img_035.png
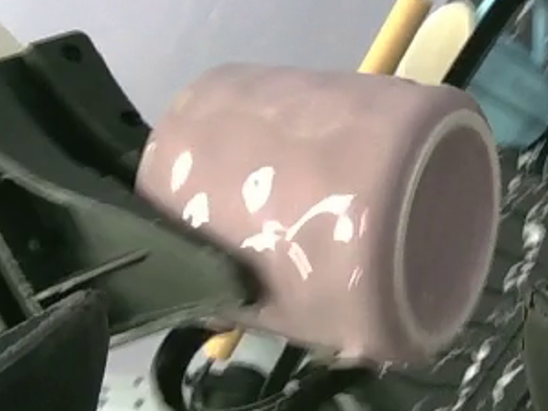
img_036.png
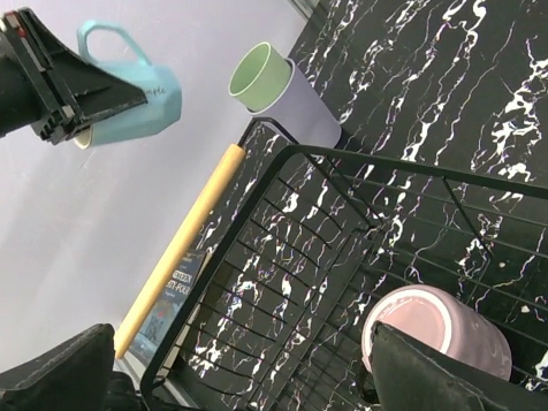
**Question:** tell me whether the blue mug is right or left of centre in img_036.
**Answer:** left

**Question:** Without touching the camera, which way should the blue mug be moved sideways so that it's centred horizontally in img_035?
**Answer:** left

